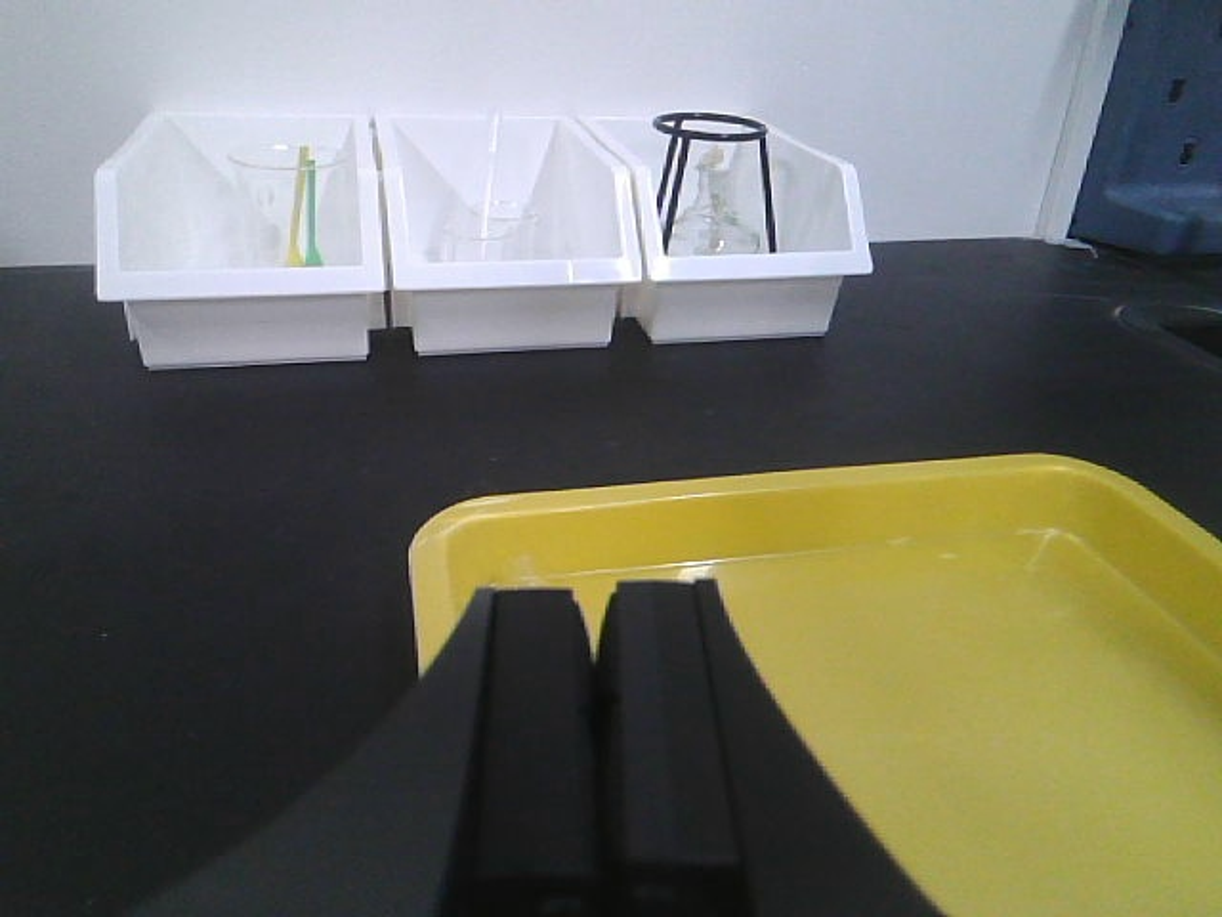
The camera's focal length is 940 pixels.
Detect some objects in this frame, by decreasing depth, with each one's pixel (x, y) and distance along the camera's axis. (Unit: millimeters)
clear glass flask: [711, 226]; 709 mm
yellow stirring rod: [294, 258]; 669 mm
white plastic bin: [176, 220]; 655 mm
white plastic bin: [791, 289]; 647 mm
clear glass beaker: [283, 184]; 632 mm
white plastic bin: [562, 274]; 589 mm
yellow tray: [1009, 667]; 376 mm

